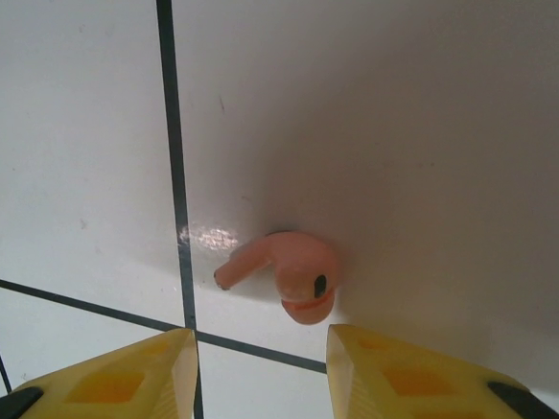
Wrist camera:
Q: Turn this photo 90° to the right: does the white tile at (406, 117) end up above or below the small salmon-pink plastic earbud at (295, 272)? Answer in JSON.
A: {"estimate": "below"}
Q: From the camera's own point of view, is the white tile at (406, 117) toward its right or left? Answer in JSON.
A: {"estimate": "right"}
